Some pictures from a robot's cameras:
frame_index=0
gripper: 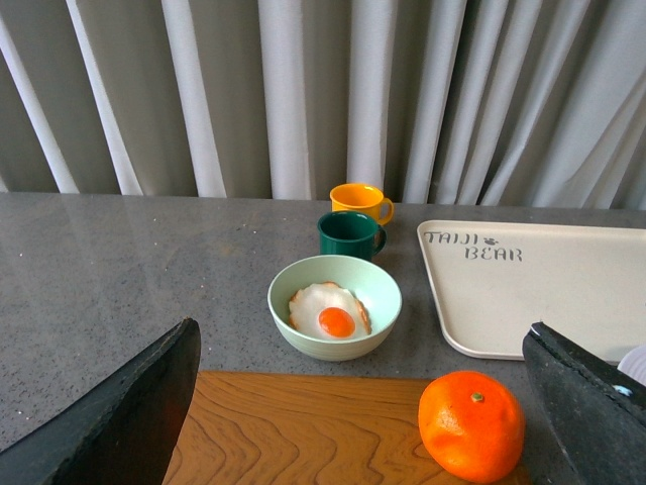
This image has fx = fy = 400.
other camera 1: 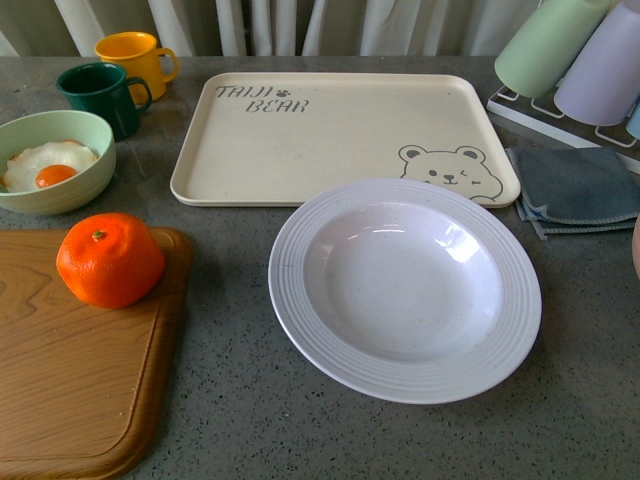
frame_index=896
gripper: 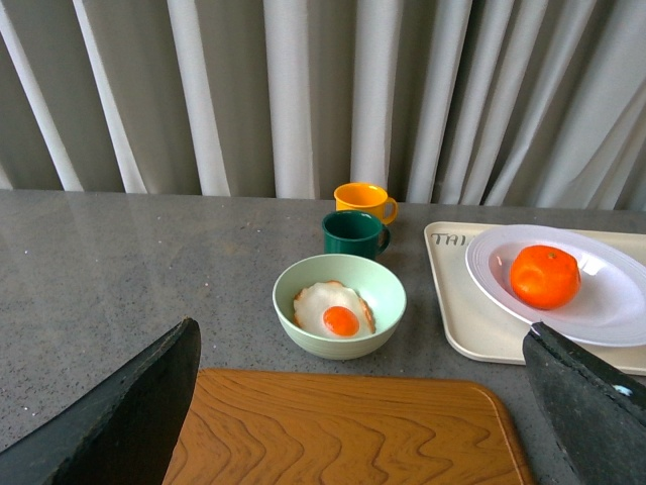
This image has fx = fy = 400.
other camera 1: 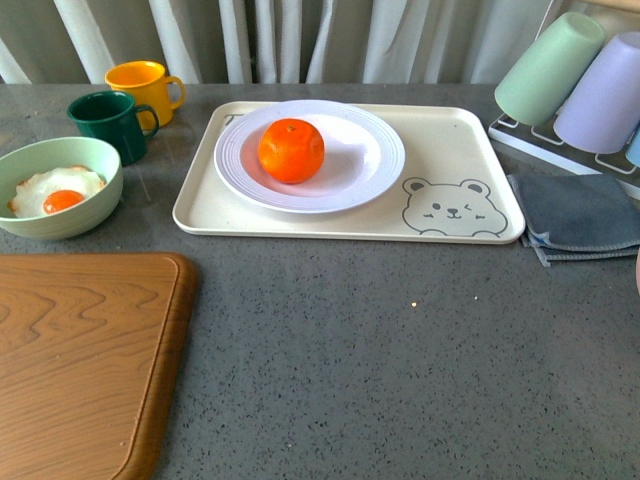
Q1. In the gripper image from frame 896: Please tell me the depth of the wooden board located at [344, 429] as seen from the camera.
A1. 0.314 meters

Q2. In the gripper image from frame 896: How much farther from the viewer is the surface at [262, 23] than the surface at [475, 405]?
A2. 0.232 meters

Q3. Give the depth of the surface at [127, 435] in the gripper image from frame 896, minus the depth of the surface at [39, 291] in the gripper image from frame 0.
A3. -0.409 meters

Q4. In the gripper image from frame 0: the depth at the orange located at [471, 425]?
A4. 0.262 meters

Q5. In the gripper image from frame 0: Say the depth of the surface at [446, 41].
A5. 0.523 meters

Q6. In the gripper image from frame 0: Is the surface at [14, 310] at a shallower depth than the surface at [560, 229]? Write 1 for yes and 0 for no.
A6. 1

